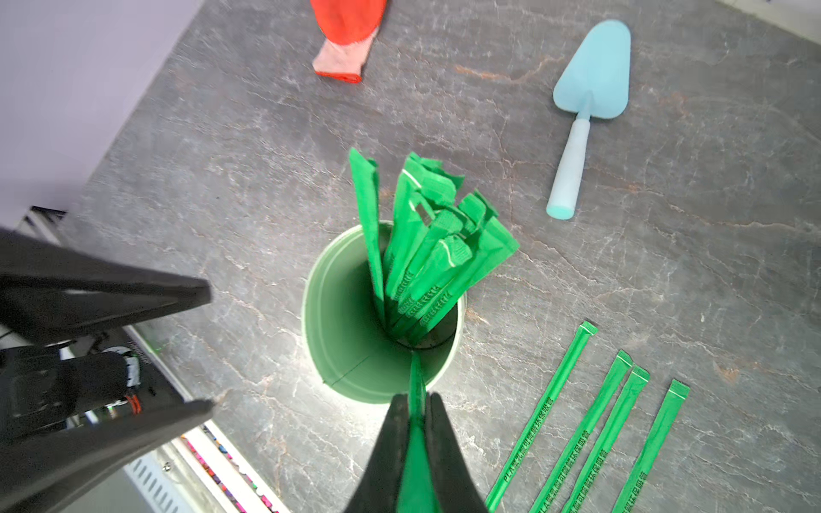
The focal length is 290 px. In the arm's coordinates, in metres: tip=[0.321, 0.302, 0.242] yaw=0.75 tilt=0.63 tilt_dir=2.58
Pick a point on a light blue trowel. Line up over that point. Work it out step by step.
Light blue trowel: at (591, 88)
Where the gripper would land: (414, 413)
Error right in the picture ≈ 0.152 m
Error up in the picture ≈ 0.242 m
Picture right, in the arm's axes = (cos(yaw), sin(yaw)) = (cos(0.75), sin(0.75)) = (0.732, 0.682)
Picture up, in the arm's axes = (-sin(yaw), cos(yaw)) = (-0.682, 0.732)
Move = error right × picture right + error up × picture up = 0.152 × (0.732, 0.682) + 0.242 × (-0.682, 0.732) = (-0.054, 0.281) m
New position = tip + move = (0.321, 0.302) + (-0.054, 0.281) = (0.267, 0.583) m
Length of the move = √((-0.054)² + 0.281²) = 0.286 m
Lined up to begin with (within 0.02 m)? 0.286 ≥ 0.02, so no
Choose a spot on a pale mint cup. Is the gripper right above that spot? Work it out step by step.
Pale mint cup: at (337, 310)
Where the gripper would land: (414, 413)
Error right in the picture ≈ -0.077 m
Error up in the picture ≈ 0.024 m
Picture right, in the arm's axes = (cos(yaw), sin(yaw)) = (cos(0.75), sin(0.75)) = (0.732, 0.682)
Picture up, in the arm's axes = (-sin(yaw), cos(yaw)) = (-0.682, 0.732)
Move = error right × picture right + error up × picture up = -0.077 × (0.732, 0.682) + 0.024 × (-0.682, 0.732) = (-0.073, -0.035) m
New position = tip + move = (0.321, 0.302) + (-0.073, -0.035) = (0.248, 0.267) m
Length of the move = √((-0.073)² + (-0.035)²) = 0.081 m
Lined up (within 0.02 m)? 0.081 ≥ 0.02, so no
